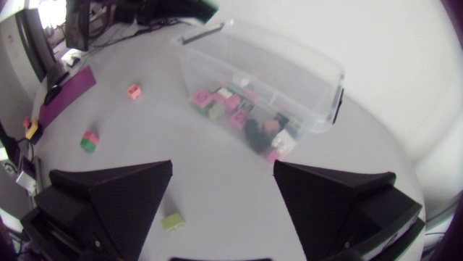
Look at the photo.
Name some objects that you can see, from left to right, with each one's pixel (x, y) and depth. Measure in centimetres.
pink toy brick: [90, 135]; 29.2 cm
pink toy brick: [134, 91]; 40.3 cm
light green toy brick: [174, 221]; 21.0 cm
pink toy brick: [202, 97]; 32.1 cm
light green toy brick: [217, 110]; 31.7 cm
pink toy brick: [217, 97]; 28.1 cm
pink toy brick: [232, 102]; 25.9 cm
pink toy brick: [239, 119]; 28.3 cm
light green toy brick: [247, 106]; 23.9 cm
pink toy brick: [250, 94]; 18.9 cm
clear plastic box: [270, 89]; 17.3 cm
pink toy brick: [271, 127]; 23.2 cm
pink toy brick: [274, 154]; 28.4 cm
light green toy brick: [294, 127]; 19.1 cm

